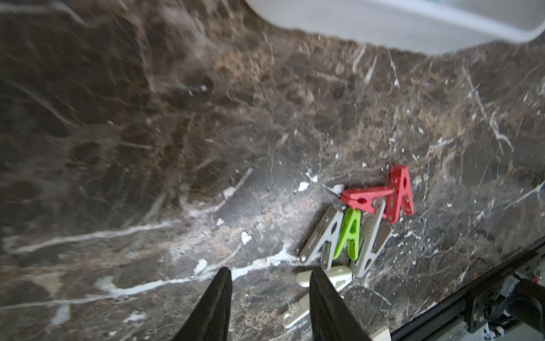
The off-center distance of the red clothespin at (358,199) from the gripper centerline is 8.4cm to the right.
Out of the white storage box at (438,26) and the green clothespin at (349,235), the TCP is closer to the green clothespin.
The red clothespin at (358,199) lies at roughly 18.0cm from the camera.
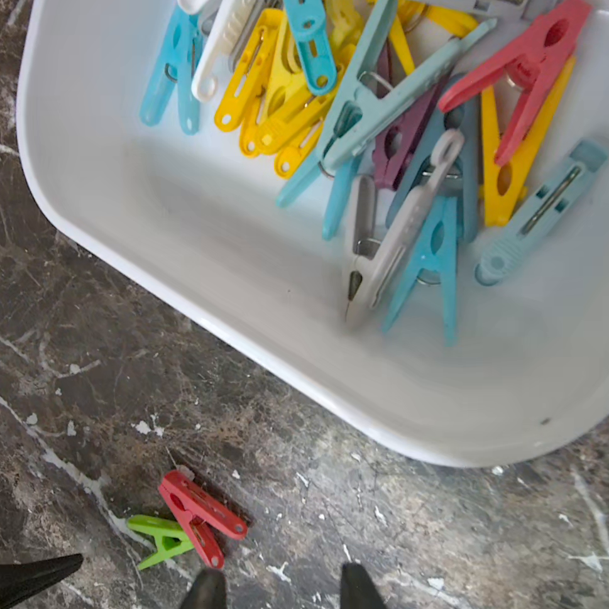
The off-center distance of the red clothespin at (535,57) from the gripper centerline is 8.6cm to the right.
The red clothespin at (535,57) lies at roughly 14.4cm from the camera.
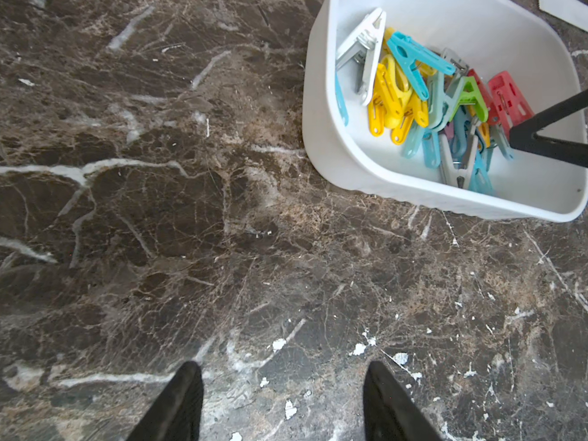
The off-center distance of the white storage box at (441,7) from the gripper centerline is 13.2cm to the right.
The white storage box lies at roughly 24.4cm from the camera.
